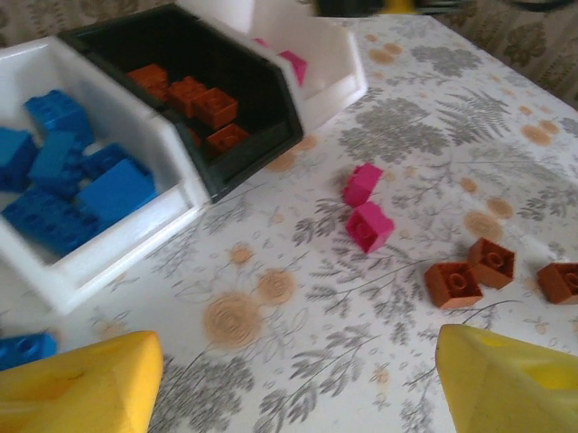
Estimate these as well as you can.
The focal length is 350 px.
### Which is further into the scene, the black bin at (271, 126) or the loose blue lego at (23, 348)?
The black bin

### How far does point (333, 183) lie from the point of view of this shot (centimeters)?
Approx. 34.6 cm

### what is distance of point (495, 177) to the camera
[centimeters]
Approx. 39.9 cm

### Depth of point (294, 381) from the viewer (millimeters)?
Approx. 232 mm

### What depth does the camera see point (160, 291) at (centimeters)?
Approx. 25.1 cm

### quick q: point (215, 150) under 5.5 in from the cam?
Nope

